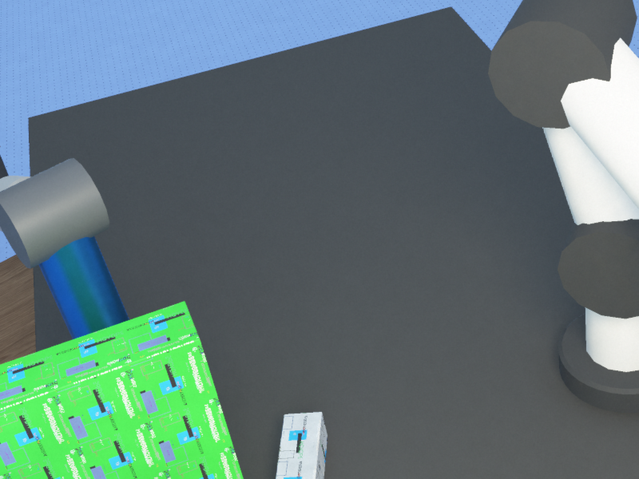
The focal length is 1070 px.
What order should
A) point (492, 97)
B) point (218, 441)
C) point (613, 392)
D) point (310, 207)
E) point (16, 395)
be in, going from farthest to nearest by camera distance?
point (492, 97) → point (310, 207) → point (613, 392) → point (218, 441) → point (16, 395)

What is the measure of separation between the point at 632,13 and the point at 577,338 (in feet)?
1.21

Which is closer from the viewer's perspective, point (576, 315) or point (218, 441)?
point (218, 441)

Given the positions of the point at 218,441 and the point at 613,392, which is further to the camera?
the point at 613,392

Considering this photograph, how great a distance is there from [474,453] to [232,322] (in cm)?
37.6

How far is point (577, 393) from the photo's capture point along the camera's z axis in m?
1.13

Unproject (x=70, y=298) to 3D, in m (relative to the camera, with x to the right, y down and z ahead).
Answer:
(-0.244, 0.058, 1.047)

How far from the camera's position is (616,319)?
1.07 meters

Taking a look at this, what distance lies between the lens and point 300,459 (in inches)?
42.55

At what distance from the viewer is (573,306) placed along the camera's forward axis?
4.112 feet

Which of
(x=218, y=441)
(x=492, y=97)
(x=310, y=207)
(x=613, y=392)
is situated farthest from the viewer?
(x=492, y=97)

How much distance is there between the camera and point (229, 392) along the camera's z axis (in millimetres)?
1234

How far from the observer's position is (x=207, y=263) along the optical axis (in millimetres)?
1443

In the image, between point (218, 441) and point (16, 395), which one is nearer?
point (16, 395)

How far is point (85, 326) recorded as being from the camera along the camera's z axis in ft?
3.48

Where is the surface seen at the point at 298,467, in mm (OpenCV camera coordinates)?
(-21, 229, 1073)

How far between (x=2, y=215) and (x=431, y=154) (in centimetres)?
73.3

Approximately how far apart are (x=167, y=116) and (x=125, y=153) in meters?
0.12

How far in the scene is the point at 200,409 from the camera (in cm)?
90.2

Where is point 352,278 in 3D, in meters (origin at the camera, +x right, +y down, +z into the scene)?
(0.042, 0.050, 1.366)

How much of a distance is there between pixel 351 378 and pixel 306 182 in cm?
42.5

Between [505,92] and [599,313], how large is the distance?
256 mm

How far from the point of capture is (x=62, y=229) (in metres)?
1.01
